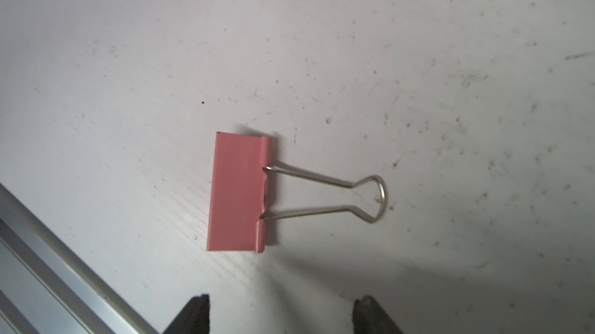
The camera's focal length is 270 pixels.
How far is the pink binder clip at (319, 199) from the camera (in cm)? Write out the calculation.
Actual size ≈ 8.1 cm
Endpoints: (211, 191), (386, 205)
Size in the image = sqrt((386 - 211)^2 + (205 - 191)^2) = 176 px
Distance = focal length * actual size / size in the image = 270 * 8.1 / 176 = 12.4 cm
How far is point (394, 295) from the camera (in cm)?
11.7
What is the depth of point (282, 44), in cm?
14.3
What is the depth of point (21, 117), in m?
0.17
